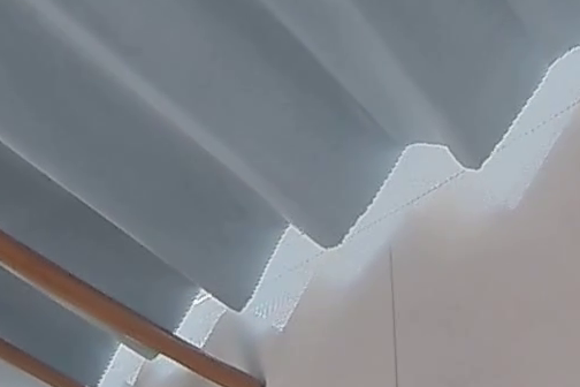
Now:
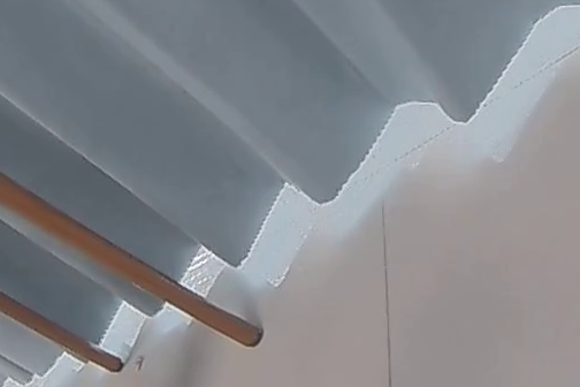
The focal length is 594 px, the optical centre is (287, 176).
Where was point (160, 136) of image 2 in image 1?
[158, 179]
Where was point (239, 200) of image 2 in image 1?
[241, 243]
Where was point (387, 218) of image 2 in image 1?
[394, 266]
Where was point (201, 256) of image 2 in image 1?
[201, 300]
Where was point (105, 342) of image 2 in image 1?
[102, 385]
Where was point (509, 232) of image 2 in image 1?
[523, 287]
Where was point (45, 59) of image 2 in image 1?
[38, 100]
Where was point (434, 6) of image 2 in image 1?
[444, 48]
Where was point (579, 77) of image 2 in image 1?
out of view
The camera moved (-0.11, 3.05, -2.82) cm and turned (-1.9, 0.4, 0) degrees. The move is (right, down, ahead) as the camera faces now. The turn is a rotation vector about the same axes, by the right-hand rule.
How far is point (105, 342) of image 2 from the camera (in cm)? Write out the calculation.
Match in image 1: (102, 385)
Lens distortion: too large to triangulate
Estimated depth: about 97.0 cm
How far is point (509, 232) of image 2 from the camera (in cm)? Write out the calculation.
Match in image 1: (523, 287)
Lens distortion: too large to triangulate
Estimated depth: about 54.3 cm
